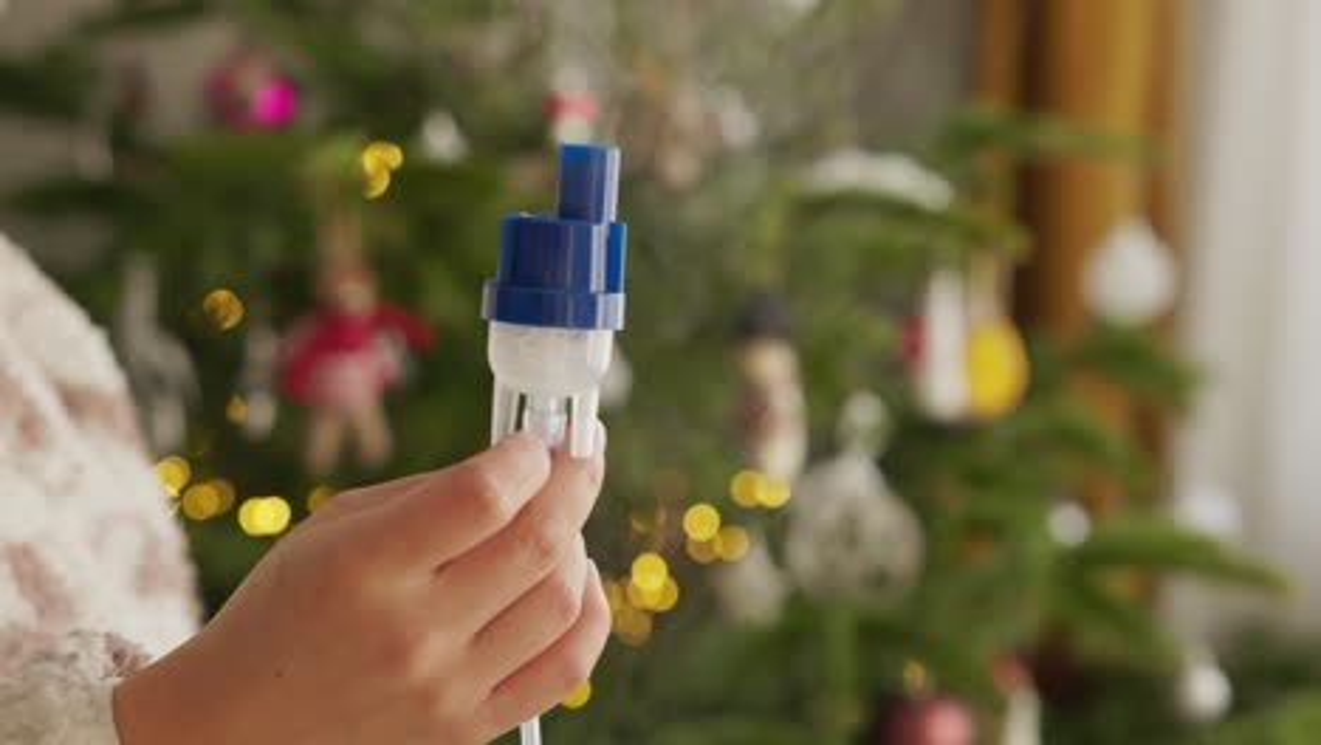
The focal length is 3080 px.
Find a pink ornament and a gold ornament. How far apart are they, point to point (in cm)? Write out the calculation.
Pink ornament: pixel (252, 94), depth ≈ 166.8 cm
Gold ornament: pixel (994, 371), depth ≈ 174.5 cm
Gap in the image plane ≈ 43.7 cm
Depth gap = 174.5 - 166.8 = 7.7 cm
Straight-line distance = √(gap in the image plane² + depth gap²) = √(43.7² + 7.7²) = 44.4 cm
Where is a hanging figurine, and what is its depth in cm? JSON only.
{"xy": [348, 354], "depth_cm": 146.6}
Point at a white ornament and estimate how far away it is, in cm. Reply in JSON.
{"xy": [153, 359], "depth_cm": 153.2}
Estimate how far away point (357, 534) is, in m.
0.832
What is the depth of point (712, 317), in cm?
159.2
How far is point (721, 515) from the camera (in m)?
1.578
